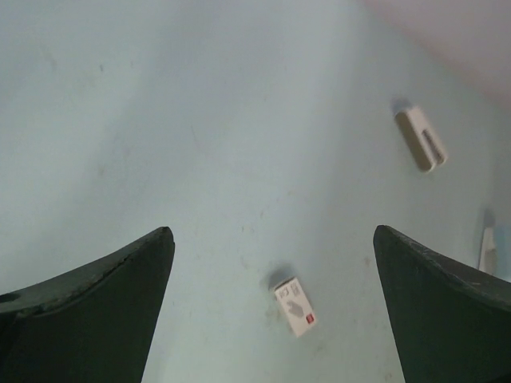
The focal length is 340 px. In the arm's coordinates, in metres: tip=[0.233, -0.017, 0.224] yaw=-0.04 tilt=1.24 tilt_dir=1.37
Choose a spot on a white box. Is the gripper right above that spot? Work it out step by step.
White box: pixel (289, 291)
Where the gripper would land: (180, 274)
Error right in the image ~ 0.120 m
Error up in the image ~ -0.014 m
Image right, in the arm's axes = (cos(yaw), sin(yaw)) = (cos(-0.04), sin(-0.04)) = (0.999, -0.040)
Image up, in the arm's axes = (-sin(yaw), cos(yaw)) = (0.040, 0.999)
Move = error right * image right + error up * image up = 0.120 * (0.999, -0.040) + (-0.014) * (0.040, 0.999) = (0.119, -0.019) m
Target = tip + move = (0.233, -0.017) + (0.119, -0.019) = (0.352, -0.036) m
Distance to move = sqrt(0.119**2 + (-0.019)**2) = 0.121 m
Lined up (within 0.02 m)? 0.121 >= 0.02, so no
